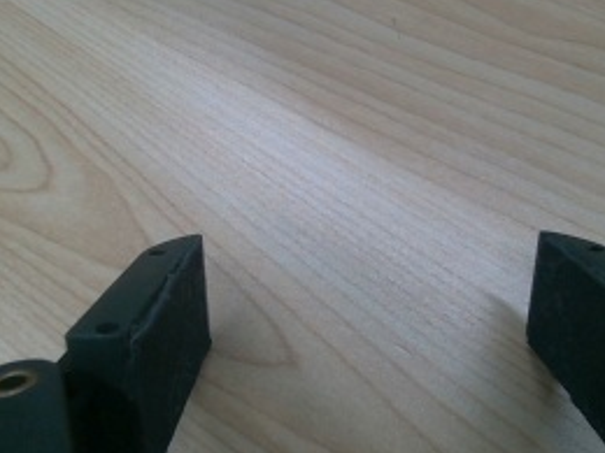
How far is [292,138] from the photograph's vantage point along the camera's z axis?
0.13 m

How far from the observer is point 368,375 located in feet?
0.33

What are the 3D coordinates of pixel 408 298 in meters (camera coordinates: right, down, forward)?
(0.023, 0.016, 0.109)

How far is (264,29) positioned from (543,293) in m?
0.11

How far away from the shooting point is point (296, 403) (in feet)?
0.32

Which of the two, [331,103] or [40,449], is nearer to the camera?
[40,449]

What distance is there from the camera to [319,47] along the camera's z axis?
5.89 inches

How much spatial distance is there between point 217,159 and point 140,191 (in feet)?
0.07

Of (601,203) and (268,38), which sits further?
(268,38)

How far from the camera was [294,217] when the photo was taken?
0.12m

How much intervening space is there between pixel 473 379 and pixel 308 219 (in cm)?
5.0

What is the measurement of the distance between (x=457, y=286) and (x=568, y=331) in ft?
0.11

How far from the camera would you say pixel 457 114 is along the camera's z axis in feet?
0.44

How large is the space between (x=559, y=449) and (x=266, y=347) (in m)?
0.06

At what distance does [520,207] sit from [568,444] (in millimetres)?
53

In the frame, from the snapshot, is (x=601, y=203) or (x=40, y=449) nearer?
(x=40, y=449)

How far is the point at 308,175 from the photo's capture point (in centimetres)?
12.6

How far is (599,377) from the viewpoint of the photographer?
0.07 metres

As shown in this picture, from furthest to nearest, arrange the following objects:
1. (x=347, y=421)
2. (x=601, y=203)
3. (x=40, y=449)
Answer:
(x=601, y=203)
(x=347, y=421)
(x=40, y=449)

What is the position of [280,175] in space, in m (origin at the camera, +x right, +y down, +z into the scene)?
(-0.005, -0.013, 0.126)

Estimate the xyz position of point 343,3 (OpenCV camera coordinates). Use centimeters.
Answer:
(1.3, -7.1, 16.0)

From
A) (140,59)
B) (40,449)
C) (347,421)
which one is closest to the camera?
(40,449)

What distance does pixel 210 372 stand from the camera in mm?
102
